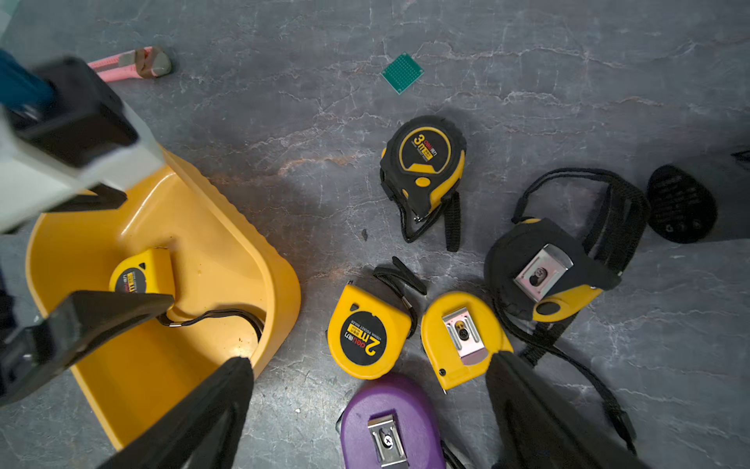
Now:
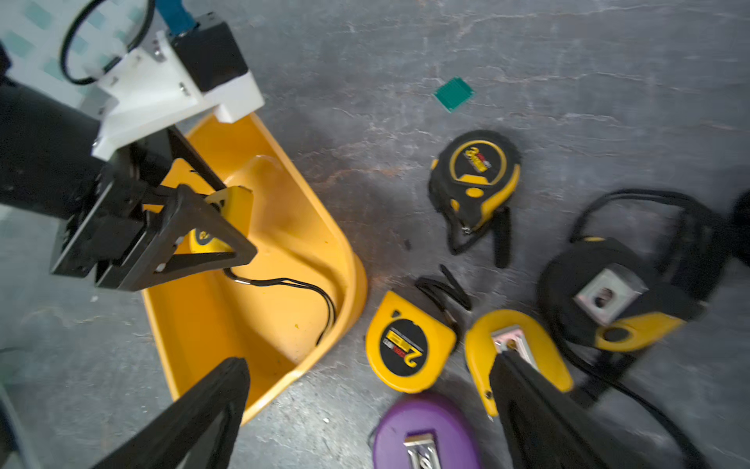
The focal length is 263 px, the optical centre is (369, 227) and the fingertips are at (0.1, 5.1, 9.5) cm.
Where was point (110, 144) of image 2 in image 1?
out of view
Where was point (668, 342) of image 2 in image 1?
[592, 306]
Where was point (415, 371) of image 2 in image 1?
[375, 359]
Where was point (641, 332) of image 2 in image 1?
[569, 304]
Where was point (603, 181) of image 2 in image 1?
[543, 160]
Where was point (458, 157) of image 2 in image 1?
[406, 146]
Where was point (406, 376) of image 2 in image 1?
[367, 365]
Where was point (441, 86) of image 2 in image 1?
[389, 65]
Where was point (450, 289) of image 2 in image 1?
[405, 277]
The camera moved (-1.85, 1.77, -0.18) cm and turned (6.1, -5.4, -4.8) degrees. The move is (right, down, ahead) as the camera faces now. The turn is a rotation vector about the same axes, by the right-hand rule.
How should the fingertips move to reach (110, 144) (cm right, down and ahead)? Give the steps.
Match in image 1: out of view, so can't triangulate
Depth ≈ 14.2 cm
Right of the camera ≈ -14.0 cm
Down from the camera ≈ -4.1 cm
Offset = (right, down, depth) - fingertips = (-14.0, -4.1, 14.2) - (0.1, 5.1, 9.5) = (-14.1, -9.2, 4.7) cm
Between the fingers? no
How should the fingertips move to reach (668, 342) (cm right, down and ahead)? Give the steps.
Match in image 1: (592, 306)
Lens distortion: small, but non-square pixels can throw off triangulation
Depth ≈ 16.7 cm
Right of the camera ≈ 19.1 cm
Down from the camera ≈ 6.9 cm
Offset = (right, down, depth) - fingertips = (19.1, 6.9, 16.7) - (0.1, 5.1, 9.5) = (19.0, 1.8, 7.2) cm
Between the fingers? no
